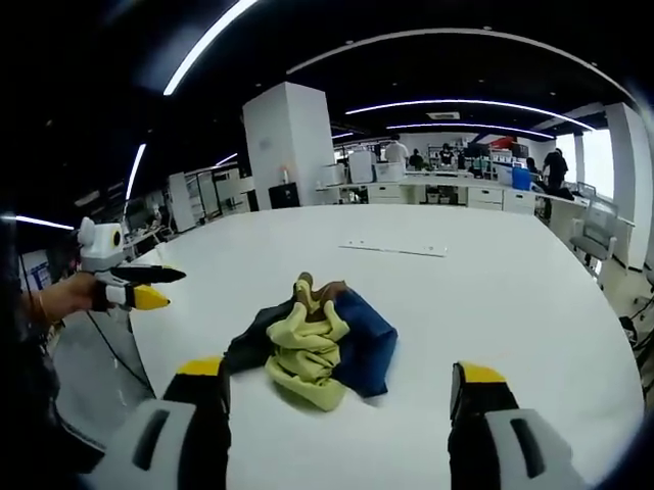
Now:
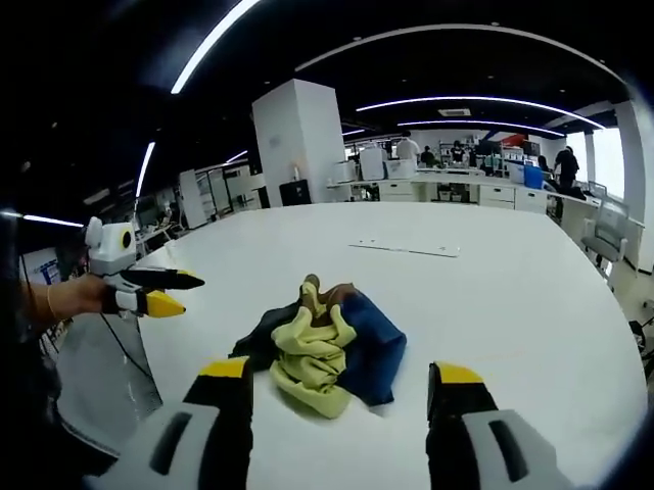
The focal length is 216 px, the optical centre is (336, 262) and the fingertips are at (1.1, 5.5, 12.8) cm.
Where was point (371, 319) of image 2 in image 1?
[364, 315]
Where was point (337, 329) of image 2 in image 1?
[331, 324]
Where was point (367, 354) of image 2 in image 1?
[358, 348]
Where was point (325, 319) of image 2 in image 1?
[319, 314]
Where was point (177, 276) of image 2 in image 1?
[162, 270]
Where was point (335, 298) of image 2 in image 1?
[328, 295]
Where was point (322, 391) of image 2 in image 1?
[318, 384]
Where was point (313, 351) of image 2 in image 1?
[308, 345]
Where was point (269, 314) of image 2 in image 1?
[263, 313]
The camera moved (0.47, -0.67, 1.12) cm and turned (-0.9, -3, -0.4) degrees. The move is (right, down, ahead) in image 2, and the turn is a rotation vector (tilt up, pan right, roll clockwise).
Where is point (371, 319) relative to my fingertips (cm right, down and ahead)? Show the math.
In image 1: (364, 315)
Lens distortion: small
Without the rotation = (364, 315) rotated by (0.9, 3, 0.4) degrees = (375, 312)
Parallax in y = 312 − 319 = -7 px, too small to triangulate
Depth by eye ≈ 24.5 cm
Right of the camera ≈ 4.2 cm
Down from the camera ≈ 6.7 cm
From the fingertips = (right, down, depth) − fingertips = (4.2, 6.7, 24.5) − (1.1, 5.5, 12.8) = (3.1, 1.2, 11.7) cm
Would closing now pinch that exact spot? no
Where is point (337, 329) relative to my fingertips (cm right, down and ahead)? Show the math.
In image 1: (331, 324)
Lens distortion: small
Without the rotation = (331, 324) rotated by (0.9, 3, 0.4) degrees = (342, 320)
Parallax in y = 320 − 329 = -9 px, too small to triangulate
Depth by eye ≈ 22.5 cm
Right of the camera ≈ 0.2 cm
Down from the camera ≈ 7.2 cm
From the fingertips = (right, down, depth) − fingertips = (0.2, 7.2, 22.5) − (1.1, 5.5, 12.8) = (-0.9, 1.7, 9.7) cm
Would closing now pinch that exact spot? no
